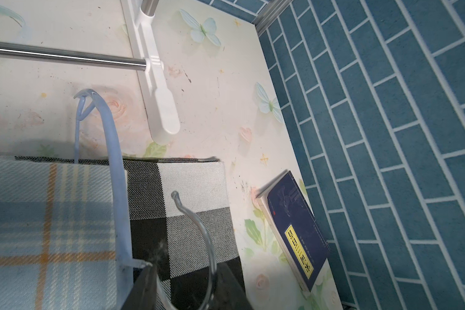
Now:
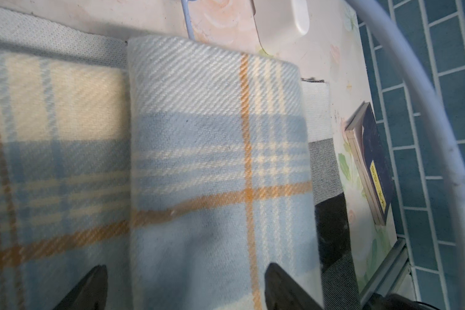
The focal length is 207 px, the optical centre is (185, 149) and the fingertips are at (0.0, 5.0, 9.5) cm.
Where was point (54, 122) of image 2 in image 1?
out of view
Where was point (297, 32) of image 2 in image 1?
[167, 133]
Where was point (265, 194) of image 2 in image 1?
[58, 259]
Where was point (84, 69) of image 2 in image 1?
out of view
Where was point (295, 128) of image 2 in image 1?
[94, 210]
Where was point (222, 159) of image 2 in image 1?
[21, 232]
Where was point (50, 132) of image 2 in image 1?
out of view
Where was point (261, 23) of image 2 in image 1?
[151, 125]
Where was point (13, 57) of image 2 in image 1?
out of view
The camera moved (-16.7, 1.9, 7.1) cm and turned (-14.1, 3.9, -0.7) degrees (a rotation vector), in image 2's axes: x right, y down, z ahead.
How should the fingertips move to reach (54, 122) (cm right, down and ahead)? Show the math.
Match in image 1: out of view, so can't triangulate
Estimated depth ≈ 9.4 cm
Right of the camera = (x - centre x) × depth / focal length = (54 - 185) × 9.4 / 207 = -5.9 cm
Down from the camera = (y - centre y) × depth / focal length = (122 - 149) × 9.4 / 207 = -1.2 cm
From the fingertips = (right, down, depth) - fingertips = (-5.9, -1.2, 9.4) - (0.0, 5.0, 9.5) = (-5.9, -6.2, -0.1) cm
Between the fingers? no
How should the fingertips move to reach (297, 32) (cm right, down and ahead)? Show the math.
Match in image 1: (167, 133)
Lens distortion: small
With the camera's turn undone = (167, 133) rotated by (14.1, -3.9, 0.7) degrees = (152, 79)
Disparity in x = 152 - 297 = -145 px
Pixels from centre = 152 - 185 = -33 px
Depth = (focal length × move right - pixels from centre × move ahead) / disparity = (207 × (-16.7) - (-33) × 7.1) / (-145) = (-3456.9 - (-234.3)) / (-145) = -3222.6 / (-145) = 22.2 cm
Right of the camera ≈ 12.0 cm
Down from the camera ≈ -11.8 cm
From the fingertips = (right, down, depth) - fingertips = (12.0, -11.8, 22.2) - (0.0, 5.0, 9.5) = (12.0, -16.8, 12.7) cm
Between the fingers? no
